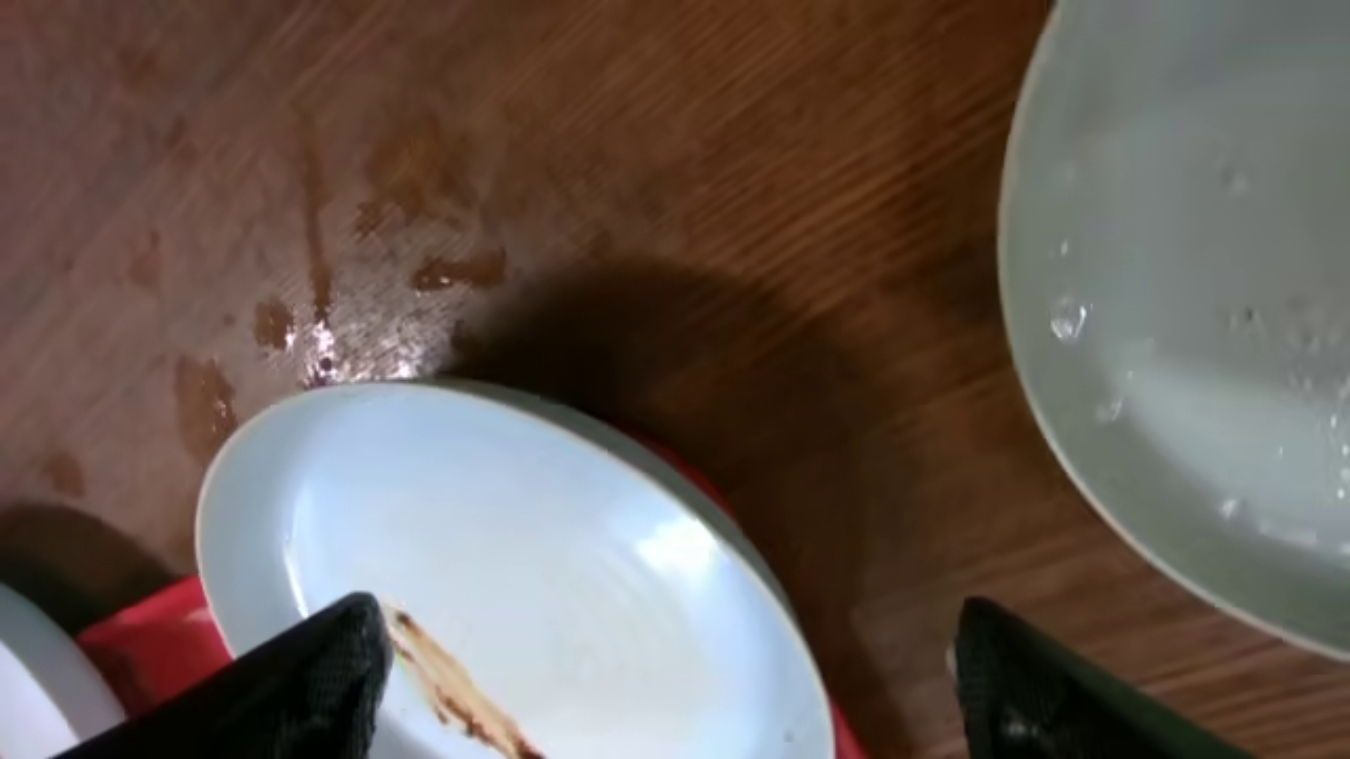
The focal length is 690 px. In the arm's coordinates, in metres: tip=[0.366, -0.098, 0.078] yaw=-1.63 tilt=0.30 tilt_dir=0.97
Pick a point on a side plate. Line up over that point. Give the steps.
Side plate: pixel (1203, 317)
Going straight down, the gripper lands at: (759, 422)
Gap right in the picture ~ 0.092 m
Gap up in the picture ~ 0.034 m
Picture right, in the arm's axes = (cos(yaw), sin(yaw)) = (cos(-1.63), sin(-1.63)) = (-0.059, -0.998)
Picture up, in the arm's axes = (-sin(yaw), cos(yaw)) = (0.998, -0.059)
Move = gap right * picture right + gap up * picture up = 0.092 * (-0.059, -0.998) + 0.034 * (0.998, -0.059) = (0.029, -0.094) m
Goal = tip + move = (0.366, -0.098) + (0.029, -0.094) = (0.395, -0.192) m
Distance to move = sqrt(0.029**2 + (-0.094)**2) = 0.098 m
Lined up already (within 0.02 m)? 0.098 >= 0.02, so no
